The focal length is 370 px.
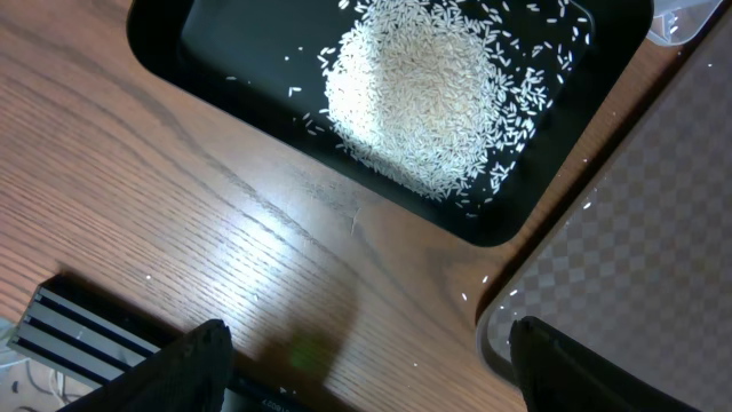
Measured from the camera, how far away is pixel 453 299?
0.304 meters

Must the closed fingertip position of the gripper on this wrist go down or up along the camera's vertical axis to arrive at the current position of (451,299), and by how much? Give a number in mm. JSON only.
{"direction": "down", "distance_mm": 42}

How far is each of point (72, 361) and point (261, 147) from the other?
0.218 metres

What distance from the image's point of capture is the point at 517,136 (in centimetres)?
27.2

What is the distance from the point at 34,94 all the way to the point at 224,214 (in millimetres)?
151

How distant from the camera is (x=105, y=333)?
0.277 metres

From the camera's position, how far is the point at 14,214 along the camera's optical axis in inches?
10.80

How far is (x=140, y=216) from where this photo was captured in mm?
278

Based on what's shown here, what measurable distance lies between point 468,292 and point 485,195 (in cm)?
8.2

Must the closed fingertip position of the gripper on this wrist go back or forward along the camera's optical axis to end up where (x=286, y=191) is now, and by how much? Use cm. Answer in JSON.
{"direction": "forward", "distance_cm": 18.3}

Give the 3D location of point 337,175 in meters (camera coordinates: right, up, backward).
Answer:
(-0.023, 0.023, -0.277)

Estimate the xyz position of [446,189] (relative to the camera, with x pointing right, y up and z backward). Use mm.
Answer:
(58, 13, -278)

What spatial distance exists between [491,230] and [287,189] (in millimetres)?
152

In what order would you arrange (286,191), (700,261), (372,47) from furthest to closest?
(700,261) > (286,191) > (372,47)

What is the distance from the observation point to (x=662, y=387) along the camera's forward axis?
328mm

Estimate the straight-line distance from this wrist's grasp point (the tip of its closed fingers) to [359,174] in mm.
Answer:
176

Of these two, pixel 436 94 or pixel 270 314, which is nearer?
pixel 436 94

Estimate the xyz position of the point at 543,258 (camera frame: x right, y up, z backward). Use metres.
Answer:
(0.140, -0.041, -0.295)

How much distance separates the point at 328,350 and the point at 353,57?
0.759 feet

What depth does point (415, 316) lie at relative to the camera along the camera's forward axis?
30.7 cm

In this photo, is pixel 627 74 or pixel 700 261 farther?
pixel 700 261

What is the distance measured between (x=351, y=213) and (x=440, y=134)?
8.8 cm

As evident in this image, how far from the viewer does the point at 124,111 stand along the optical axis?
26.0 cm

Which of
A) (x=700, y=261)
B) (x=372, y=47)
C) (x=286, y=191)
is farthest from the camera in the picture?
(x=700, y=261)

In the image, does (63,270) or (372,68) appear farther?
(63,270)

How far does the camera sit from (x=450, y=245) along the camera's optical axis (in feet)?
0.962

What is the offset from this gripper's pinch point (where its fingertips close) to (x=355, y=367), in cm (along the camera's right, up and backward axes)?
(-1.1, -10.4, -22.1)
